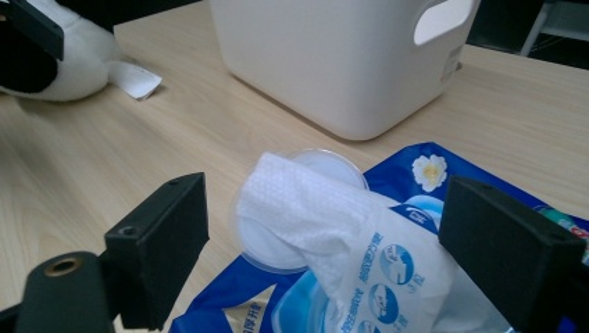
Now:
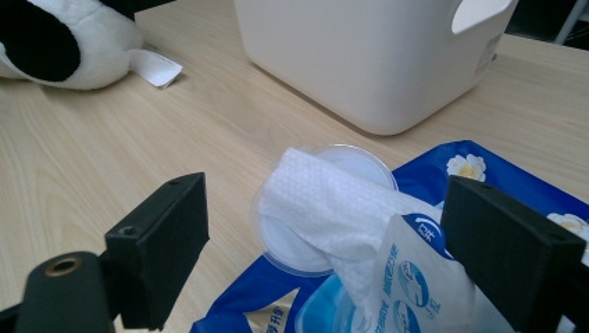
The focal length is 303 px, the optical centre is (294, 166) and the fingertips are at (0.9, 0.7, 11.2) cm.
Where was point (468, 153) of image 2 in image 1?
[431, 153]
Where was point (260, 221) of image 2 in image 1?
[238, 223]
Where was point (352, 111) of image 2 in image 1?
[327, 119]
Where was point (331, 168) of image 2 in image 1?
[304, 170]
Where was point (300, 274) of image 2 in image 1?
[277, 271]
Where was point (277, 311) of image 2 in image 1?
[254, 306]
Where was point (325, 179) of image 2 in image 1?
[299, 180]
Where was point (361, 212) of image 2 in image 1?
[332, 209]
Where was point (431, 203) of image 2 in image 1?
[399, 200]
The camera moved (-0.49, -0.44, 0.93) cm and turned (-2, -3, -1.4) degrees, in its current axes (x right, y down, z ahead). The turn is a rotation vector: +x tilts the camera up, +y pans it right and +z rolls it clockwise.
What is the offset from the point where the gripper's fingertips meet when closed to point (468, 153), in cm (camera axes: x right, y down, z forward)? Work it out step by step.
In image 1: (431, 153)
Lens distortion: small
Corrected for the turn = (431, 153) rotated by (2, 3, 1.4) degrees = (451, 146)
Shift in x = 451 − 468 = -17 px
Pixels from centre = 451 − 294 = 157 px
Depth = (focal length × move right − pixels from centre × move ahead) ÷ shift = (303 × (-0.49) − 157 × 0.93) ÷ (-17) = (-148.47 − 146.01) ÷ (-17) = -294.48 ÷ (-17) = 17.3 cm
Right of the camera ≈ 10.1 cm
Down from the camera ≈ -0.8 cm
Offset = (right, down, depth) − fingertips = (10.1, -0.8, 17.3) − (0.9, 0.7, 11.2) = (9.2, -1.5, 6.1) cm
Would closing now pinch that exact spot? no
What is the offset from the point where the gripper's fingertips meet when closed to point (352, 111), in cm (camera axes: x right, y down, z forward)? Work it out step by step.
In image 1: (327, 119)
Lens distortion: small
Corrected for the turn = (327, 119) rotated by (2, 3, 1.4) degrees = (345, 109)
Shift in x = 345 − 352 = -7 px, too small to triangulate
Depth by eye ≈ 26.3 cm
Right of the camera = (x − centre x) × depth ÷ focal length = (352 − 294) × 26.3 ÷ 303 = 5.0 cm
Down from the camera = (y − centre y) × depth ÷ focal length = (111 − 166) × 26.3 ÷ 303 = -4.8 cm
Offset = (right, down, depth) − fingertips = (5.0, -4.8, 26.3) − (0.9, 0.7, 11.2) = (4.1, -5.5, 15.1) cm
Would closing now pinch that exact spot? no
